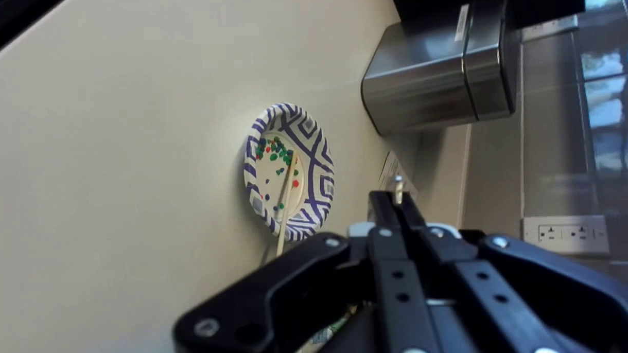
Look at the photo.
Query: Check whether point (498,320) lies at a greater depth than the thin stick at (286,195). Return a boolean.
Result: false
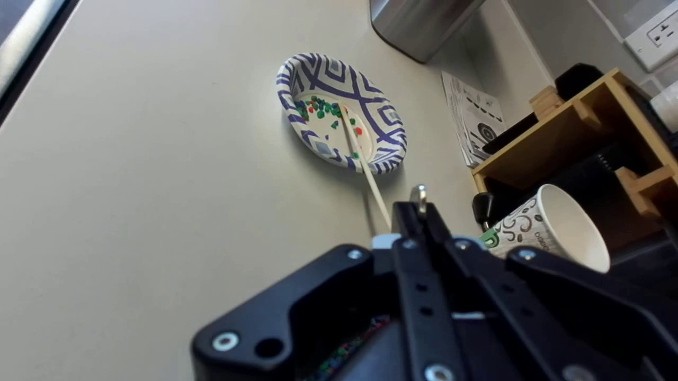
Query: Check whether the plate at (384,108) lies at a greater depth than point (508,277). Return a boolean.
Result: true
